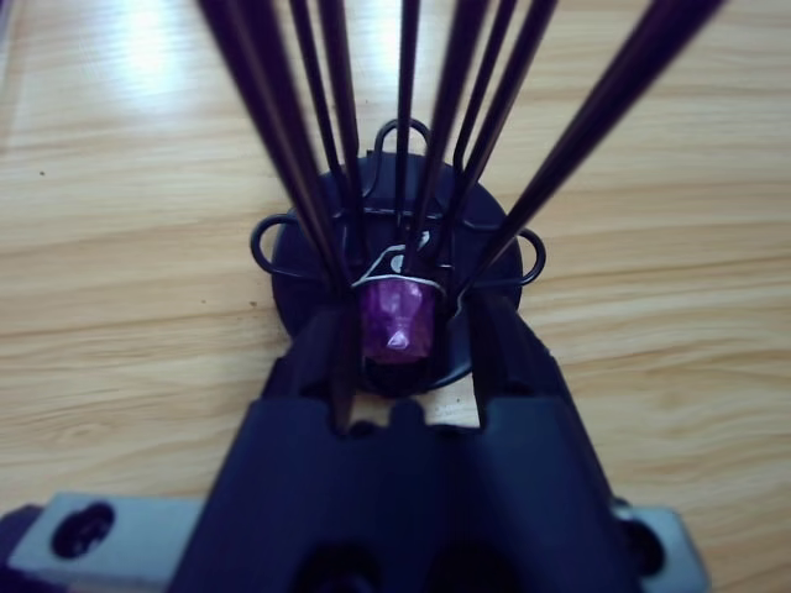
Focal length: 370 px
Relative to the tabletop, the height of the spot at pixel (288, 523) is one hundred eight millimetres.
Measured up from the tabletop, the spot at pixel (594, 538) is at one hundred thirteen millimetres.
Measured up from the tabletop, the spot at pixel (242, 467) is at one hundred two millimetres.
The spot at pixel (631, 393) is zero millimetres above the tabletop.
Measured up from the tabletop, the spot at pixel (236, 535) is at one hundred nine millimetres.
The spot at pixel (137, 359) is zero millimetres above the tabletop.
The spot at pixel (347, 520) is one hundred nine millimetres above the tabletop.
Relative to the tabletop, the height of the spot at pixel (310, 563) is one hundred eleven millimetres.
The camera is one hundred sixty-four millimetres above the tabletop.
